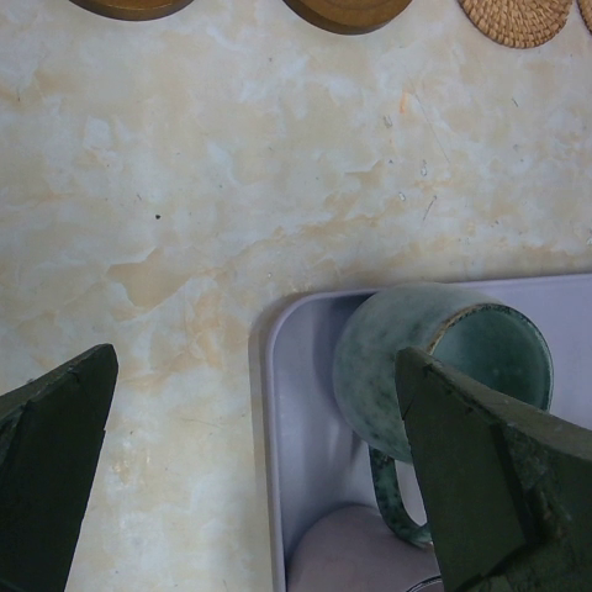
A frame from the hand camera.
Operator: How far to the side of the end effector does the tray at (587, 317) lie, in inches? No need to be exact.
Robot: Right 10 in
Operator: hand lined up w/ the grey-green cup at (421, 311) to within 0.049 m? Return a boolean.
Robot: False
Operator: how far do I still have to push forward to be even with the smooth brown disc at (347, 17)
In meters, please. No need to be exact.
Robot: 0.22 m
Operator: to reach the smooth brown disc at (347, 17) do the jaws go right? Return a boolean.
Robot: True
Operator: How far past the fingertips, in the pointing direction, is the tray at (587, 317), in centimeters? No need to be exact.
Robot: 14 cm
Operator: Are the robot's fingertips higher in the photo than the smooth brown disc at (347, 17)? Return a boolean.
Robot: False
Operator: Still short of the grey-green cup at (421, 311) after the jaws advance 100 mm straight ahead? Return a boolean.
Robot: False
